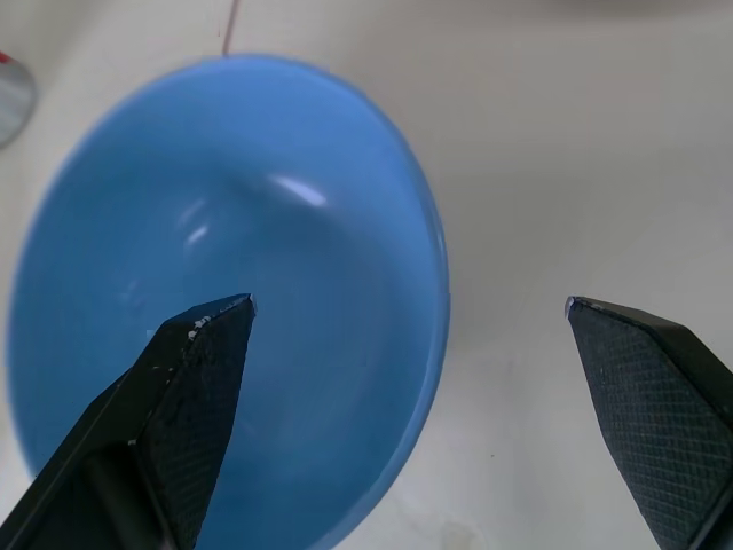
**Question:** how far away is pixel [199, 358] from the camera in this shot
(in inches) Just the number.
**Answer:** 2.8

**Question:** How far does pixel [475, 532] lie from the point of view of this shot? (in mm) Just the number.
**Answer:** 118

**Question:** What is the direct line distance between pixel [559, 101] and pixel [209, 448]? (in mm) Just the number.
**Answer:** 133

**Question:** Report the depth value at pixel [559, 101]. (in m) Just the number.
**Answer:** 0.136

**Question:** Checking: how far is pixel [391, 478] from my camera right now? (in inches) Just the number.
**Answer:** 4.3

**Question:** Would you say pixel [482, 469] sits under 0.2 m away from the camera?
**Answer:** yes

